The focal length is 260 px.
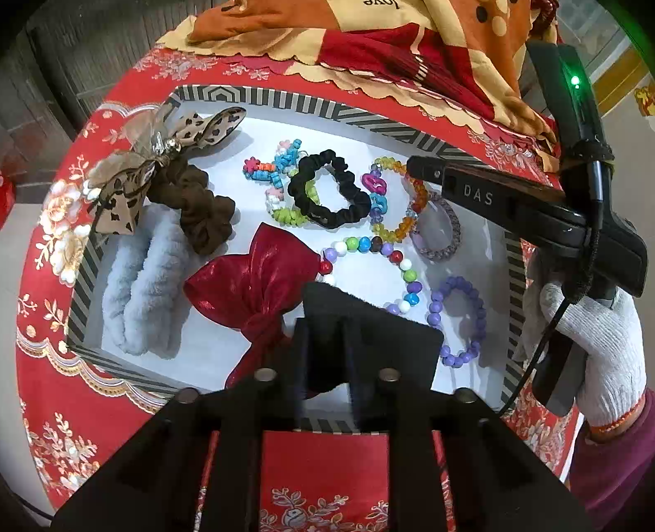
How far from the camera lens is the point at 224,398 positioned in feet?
0.221

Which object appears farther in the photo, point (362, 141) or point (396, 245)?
point (362, 141)

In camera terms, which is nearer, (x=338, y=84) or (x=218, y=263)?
(x=218, y=263)

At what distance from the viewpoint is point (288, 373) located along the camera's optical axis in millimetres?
80

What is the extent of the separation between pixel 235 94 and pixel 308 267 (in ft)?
0.532

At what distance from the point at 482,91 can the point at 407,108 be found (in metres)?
0.172

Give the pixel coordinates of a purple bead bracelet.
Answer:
(459,323)

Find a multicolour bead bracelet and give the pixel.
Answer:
[368,244]

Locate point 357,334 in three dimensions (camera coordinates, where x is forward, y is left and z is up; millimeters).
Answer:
(105, -13, -29)

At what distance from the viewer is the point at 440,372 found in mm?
172

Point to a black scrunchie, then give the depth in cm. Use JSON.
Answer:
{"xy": [327, 188], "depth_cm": 19.3}

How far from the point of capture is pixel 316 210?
0.164 metres

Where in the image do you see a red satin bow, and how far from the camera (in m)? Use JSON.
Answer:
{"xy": [253, 281], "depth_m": 0.140}

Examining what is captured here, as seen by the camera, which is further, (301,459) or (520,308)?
(520,308)

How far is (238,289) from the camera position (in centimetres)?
13.4

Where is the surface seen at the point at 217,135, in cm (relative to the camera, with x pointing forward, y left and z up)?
(16.2, 8.3, 9.9)

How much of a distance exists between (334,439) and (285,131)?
24.8 centimetres

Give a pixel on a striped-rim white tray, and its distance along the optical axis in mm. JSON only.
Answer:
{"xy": [261, 95], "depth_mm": 174}

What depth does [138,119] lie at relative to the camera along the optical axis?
0.131 meters

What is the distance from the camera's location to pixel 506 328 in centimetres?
17.8

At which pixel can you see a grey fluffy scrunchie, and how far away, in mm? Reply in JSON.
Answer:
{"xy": [141, 286], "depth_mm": 105}

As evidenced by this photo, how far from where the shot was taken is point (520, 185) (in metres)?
0.085

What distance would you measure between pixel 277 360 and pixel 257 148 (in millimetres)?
172
